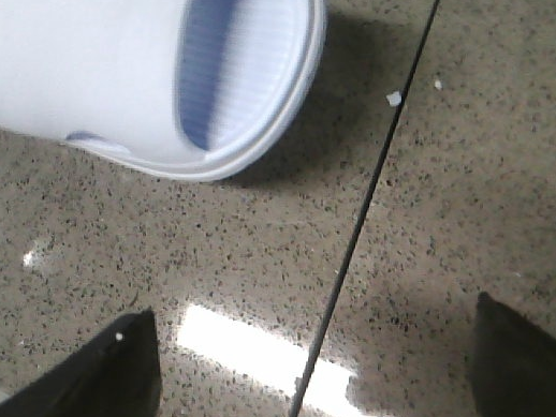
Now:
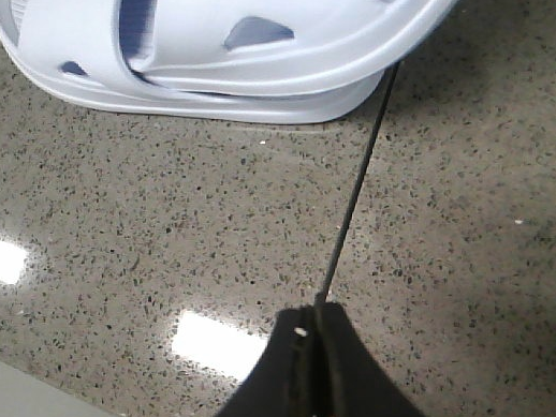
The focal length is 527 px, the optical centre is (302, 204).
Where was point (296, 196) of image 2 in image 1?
[295, 238]
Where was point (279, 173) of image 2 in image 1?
[279, 213]
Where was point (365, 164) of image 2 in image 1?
[365, 208]
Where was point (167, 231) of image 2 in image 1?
[167, 267]
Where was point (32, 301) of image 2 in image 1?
[32, 333]
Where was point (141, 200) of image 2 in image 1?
[141, 236]
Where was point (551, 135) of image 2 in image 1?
[549, 188]
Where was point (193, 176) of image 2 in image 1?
[193, 213]
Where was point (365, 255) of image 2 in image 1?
[362, 301]
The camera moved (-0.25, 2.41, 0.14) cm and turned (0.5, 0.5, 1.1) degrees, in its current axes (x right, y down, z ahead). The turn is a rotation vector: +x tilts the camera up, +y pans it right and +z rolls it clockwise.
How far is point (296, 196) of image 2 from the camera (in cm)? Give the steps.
Match in image 1: (295, 238)
Lens distortion: small
Without the rotation = (295, 238) rotated by (-0.5, -0.5, -1.1) degrees = (291, 243)
Shift in y = 243 - 196 = 47 px
Pixels from centre = 243 - 204 = 39 px
Depth = (focal length * move down - pixels from centre * move ahead) / shift = (527 * 2.41 - 39 * 0.14) / 47 = (1270.07 - 5.46) / 47 = 1264.61 / 47 = 26.9 cm
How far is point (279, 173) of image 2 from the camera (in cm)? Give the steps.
Match in image 1: (279, 213)
Lens distortion: small
Without the rotation = (279, 213) rotated by (-0.5, -0.5, -1.1) degrees = (275, 218)
Shift in y = 218 - 173 = 45 px
Pixels from centre = 218 - 204 = 14 px
Depth = (focal length * move down - pixels from centre * move ahead) / shift = (527 * 2.41 - 14 * 0.14) / 45 = (1270.07 - 1.96) / 45 = 1268.11 / 45 = 28.2 cm
